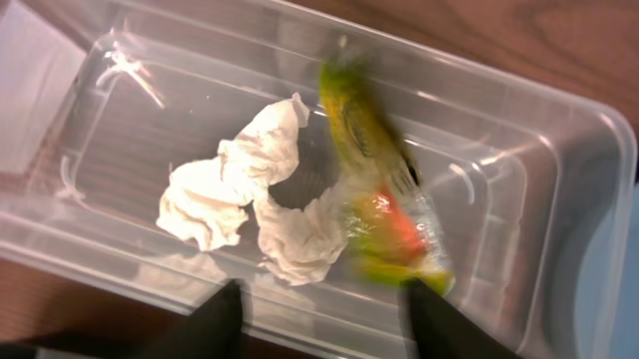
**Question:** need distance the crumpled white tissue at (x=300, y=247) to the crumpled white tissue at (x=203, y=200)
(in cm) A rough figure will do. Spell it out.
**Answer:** Seven centimetres

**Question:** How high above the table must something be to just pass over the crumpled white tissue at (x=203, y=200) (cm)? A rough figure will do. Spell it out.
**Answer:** Four centimetres

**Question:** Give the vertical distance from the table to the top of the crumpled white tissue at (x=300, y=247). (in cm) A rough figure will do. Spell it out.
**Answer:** Four centimetres

